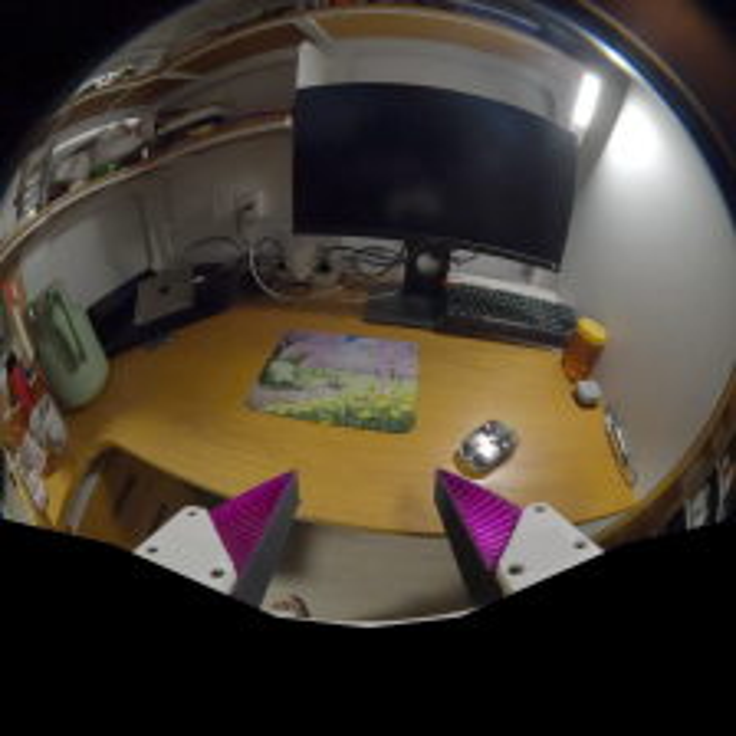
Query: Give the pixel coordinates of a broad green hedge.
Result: not found
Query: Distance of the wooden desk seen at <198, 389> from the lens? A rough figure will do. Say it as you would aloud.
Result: forty-four centimetres
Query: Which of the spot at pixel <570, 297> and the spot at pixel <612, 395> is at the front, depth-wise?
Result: the spot at pixel <612, 395>
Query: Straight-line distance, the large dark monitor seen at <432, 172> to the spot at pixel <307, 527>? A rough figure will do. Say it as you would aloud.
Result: one hundred fourteen centimetres
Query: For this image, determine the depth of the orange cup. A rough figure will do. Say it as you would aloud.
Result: forty-five centimetres
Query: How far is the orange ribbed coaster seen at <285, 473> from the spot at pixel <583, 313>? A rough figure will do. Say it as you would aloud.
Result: not in view
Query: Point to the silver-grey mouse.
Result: <487, 441>
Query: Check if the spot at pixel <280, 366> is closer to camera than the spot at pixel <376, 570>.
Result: yes
